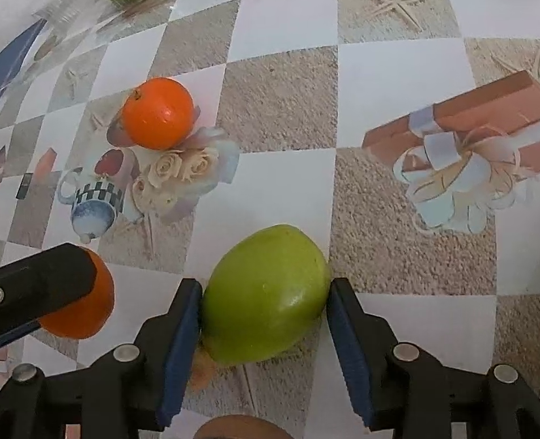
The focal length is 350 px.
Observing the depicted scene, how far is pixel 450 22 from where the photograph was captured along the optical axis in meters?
0.143

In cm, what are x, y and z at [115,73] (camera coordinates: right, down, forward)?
(-12.2, -11.4, 23.8)

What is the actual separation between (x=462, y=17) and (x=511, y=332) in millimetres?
154

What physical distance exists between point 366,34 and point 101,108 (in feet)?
0.633

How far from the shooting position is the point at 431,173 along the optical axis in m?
0.129

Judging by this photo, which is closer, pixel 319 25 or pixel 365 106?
pixel 365 106

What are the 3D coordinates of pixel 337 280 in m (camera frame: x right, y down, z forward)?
(0.023, 0.021, 0.116)

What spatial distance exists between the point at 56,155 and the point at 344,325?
0.829ft

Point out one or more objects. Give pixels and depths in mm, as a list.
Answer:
- green fruit [266,305]: 105 mm

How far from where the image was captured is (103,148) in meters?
0.214

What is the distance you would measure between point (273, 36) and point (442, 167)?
0.122m

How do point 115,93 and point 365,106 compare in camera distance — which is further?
point 115,93

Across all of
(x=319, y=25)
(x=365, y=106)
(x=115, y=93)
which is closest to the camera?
(x=365, y=106)

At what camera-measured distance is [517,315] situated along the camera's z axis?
10.0 centimetres

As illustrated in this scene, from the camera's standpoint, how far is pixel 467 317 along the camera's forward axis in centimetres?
10.8

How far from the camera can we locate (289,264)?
11.0cm

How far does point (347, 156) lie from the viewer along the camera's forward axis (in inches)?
5.73

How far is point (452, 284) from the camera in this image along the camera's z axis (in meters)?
0.114
